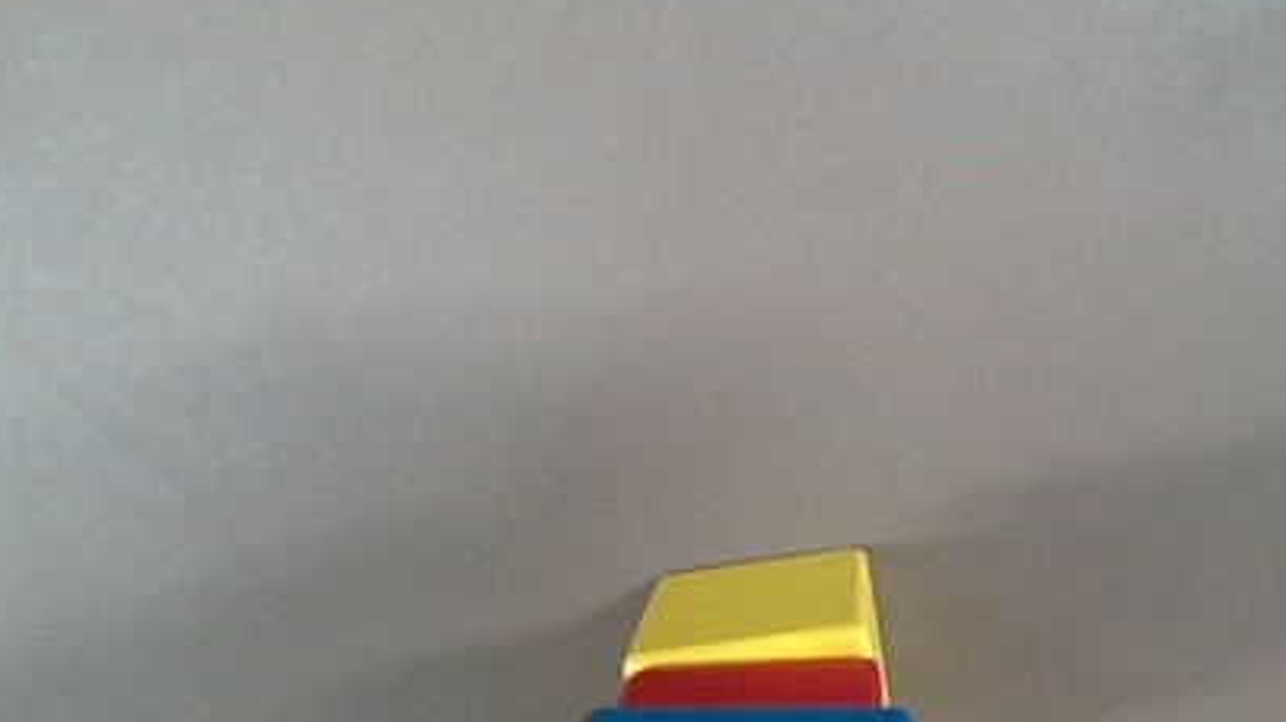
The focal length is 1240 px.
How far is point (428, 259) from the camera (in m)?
0.27
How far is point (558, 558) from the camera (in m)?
0.29
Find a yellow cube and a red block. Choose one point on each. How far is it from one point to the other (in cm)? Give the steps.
Yellow cube: at (800, 605), depth ≈ 26.1 cm
Red block: at (854, 679), depth ≈ 23.4 cm
Offset across the image ≈ 1.6 cm
Depth offset = 26.1 − 23.4 = 2.7 cm
Straight-line distance = √(offset across the image² + depth offset²) = √(1.6² + 2.7²) = 3.1 cm
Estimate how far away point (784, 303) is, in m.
0.27
